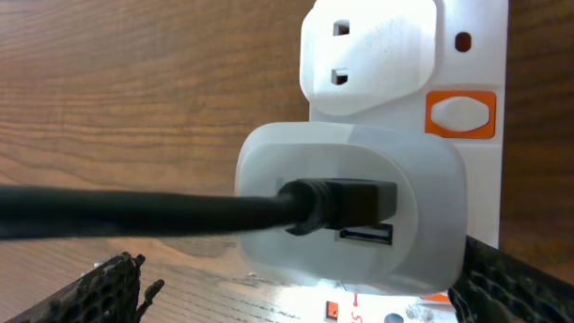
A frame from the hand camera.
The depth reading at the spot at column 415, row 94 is 10.2 centimetres.
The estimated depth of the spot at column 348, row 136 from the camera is 8.3 centimetres.
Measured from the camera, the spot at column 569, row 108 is 10.7 centimetres away.
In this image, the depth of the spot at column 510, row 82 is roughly 11.4 centimetres.
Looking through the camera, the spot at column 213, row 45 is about 17.6 centimetres away.
